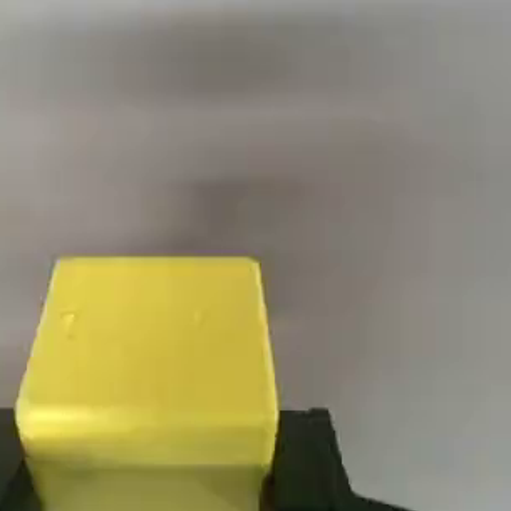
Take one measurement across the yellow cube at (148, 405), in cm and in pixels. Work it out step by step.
Physical size ≈ 4.7 cm
Endpoints: (17, 405), (277, 405)
Apparent size = 277 - 17 = 260 px
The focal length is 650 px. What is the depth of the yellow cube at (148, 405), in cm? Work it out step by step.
Distance = focal length × physical size / apparent size = 650 × 4.7 / 260 = 11.8 cm
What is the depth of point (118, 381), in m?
0.121
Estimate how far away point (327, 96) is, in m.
0.256
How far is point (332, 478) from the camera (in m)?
0.113
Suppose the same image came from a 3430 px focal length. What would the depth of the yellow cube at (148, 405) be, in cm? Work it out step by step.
Distance = focal length × physical size / apparent size = 3430 × 4.7 / 260 = 62.0 cm
